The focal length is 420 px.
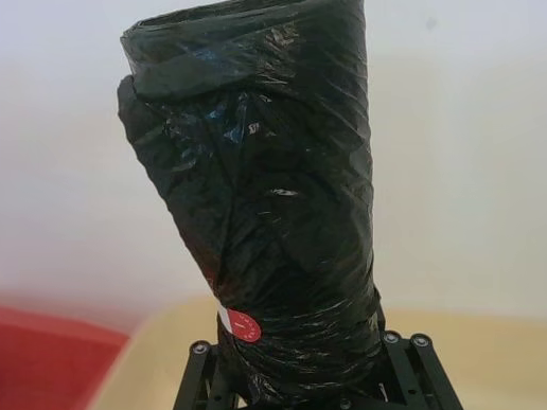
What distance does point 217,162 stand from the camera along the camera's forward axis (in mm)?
83

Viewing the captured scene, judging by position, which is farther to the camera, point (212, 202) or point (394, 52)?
point (394, 52)

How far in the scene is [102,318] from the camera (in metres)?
0.363

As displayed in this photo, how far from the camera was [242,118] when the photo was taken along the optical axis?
0.259 ft

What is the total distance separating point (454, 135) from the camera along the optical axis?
23.7 centimetres

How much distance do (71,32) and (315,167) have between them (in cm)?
22.8

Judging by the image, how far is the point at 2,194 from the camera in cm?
32.0

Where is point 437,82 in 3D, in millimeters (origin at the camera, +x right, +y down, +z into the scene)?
(89, -67, 225)

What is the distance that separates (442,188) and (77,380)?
0.969 ft

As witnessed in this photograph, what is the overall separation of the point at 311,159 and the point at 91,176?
25.2cm

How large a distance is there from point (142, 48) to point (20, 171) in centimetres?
27.7

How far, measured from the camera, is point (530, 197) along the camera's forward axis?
24.5cm

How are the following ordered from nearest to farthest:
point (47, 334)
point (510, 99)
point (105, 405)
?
point (510, 99), point (105, 405), point (47, 334)

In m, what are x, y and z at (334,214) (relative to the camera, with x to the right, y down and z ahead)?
(0.014, 0.002, 0.095)

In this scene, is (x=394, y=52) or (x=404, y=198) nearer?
(x=394, y=52)

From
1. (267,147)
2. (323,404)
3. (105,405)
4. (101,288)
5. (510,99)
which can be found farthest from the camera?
(101,288)

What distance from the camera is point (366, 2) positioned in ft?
0.700

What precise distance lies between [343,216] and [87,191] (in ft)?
0.846

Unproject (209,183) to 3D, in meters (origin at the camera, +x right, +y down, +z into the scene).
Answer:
(-0.013, -0.004, 0.086)

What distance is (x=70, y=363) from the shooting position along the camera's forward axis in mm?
308

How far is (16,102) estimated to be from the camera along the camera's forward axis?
0.281 m

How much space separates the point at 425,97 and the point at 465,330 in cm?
17.8

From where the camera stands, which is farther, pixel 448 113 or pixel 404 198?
pixel 404 198
